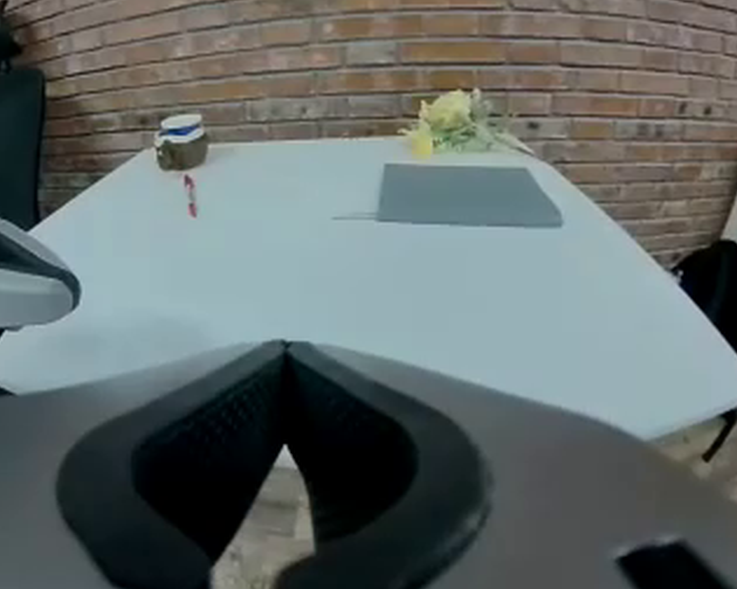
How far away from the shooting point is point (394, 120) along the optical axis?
740 millimetres

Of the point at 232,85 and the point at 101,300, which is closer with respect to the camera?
the point at 101,300

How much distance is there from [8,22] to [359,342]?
1.262 meters

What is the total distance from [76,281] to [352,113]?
705 millimetres

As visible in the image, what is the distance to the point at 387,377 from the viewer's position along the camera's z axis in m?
0.099

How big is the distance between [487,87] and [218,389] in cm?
82.7

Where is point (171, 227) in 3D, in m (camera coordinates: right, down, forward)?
(-0.251, -0.075, 0.407)

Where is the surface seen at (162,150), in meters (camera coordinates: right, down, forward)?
(-0.355, -0.233, 0.508)

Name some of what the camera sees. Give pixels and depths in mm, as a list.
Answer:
- pen (190, 195): 472 mm

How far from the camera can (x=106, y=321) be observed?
0.287 metres

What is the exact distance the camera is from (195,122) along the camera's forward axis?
51.6cm

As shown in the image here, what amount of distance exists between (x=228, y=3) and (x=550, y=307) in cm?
80.1

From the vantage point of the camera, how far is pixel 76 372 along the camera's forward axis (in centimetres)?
24.2

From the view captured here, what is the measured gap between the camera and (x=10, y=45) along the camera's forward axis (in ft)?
1.489

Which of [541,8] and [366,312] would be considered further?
[541,8]

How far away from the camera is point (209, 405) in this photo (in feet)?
0.261

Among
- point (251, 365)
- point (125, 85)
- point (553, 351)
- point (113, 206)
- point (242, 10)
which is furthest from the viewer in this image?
point (125, 85)

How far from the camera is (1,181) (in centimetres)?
59.1
